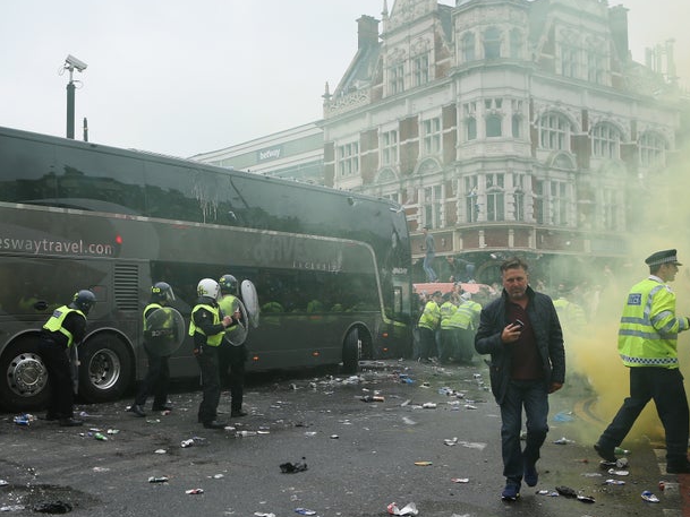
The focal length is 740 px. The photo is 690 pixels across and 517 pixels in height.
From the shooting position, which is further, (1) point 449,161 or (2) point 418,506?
(1) point 449,161

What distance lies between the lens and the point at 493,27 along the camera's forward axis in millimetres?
33691

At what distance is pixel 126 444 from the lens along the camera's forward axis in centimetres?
823

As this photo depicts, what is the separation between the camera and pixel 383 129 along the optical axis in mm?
39979

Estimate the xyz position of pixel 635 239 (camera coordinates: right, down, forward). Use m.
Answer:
(4.40, -0.29, 11.08)

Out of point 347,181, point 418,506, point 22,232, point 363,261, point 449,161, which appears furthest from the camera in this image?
point 347,181

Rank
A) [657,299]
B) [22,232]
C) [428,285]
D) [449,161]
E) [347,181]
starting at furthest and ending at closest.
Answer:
[347,181], [449,161], [428,285], [22,232], [657,299]

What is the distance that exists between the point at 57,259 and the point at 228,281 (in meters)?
2.92

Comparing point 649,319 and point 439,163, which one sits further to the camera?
point 439,163

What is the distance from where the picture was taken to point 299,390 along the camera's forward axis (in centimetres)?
1349

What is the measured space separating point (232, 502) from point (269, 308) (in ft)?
29.1

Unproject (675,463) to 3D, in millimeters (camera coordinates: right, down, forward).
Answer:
(2940, 1823, 6482)

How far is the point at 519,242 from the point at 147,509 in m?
29.7

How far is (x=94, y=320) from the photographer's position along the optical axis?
11.6 meters

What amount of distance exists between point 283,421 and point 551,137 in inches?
1135

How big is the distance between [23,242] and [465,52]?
27636 mm

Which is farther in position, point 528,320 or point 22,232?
point 22,232

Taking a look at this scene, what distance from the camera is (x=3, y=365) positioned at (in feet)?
34.2

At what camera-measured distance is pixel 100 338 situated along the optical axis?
11665 millimetres

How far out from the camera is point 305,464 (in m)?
6.99

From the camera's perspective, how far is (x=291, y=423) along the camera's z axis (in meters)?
9.66

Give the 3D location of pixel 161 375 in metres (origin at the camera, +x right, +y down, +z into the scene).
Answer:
(-2.65, 1.69, 10.79)

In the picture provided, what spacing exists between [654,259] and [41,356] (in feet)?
27.8
